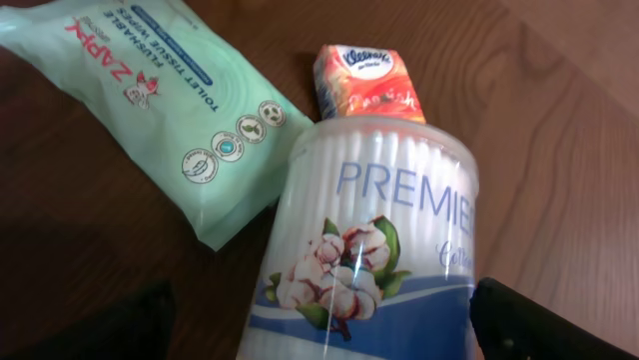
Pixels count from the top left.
Which direction along the image's vertical axis must the gripper shift to point at the green packet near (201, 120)?
up
Compared with the jaws, is the green packet on the left or the right?
left
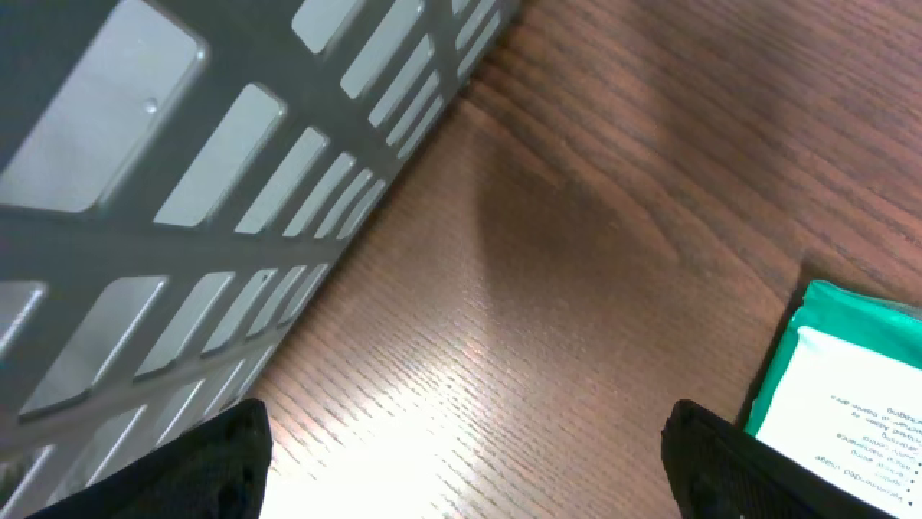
Which direction along the image's vertical axis must the gripper shift to point at the grey basket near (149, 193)?
up
Compared with the jaws, is the grey basket on the left or the right?
left
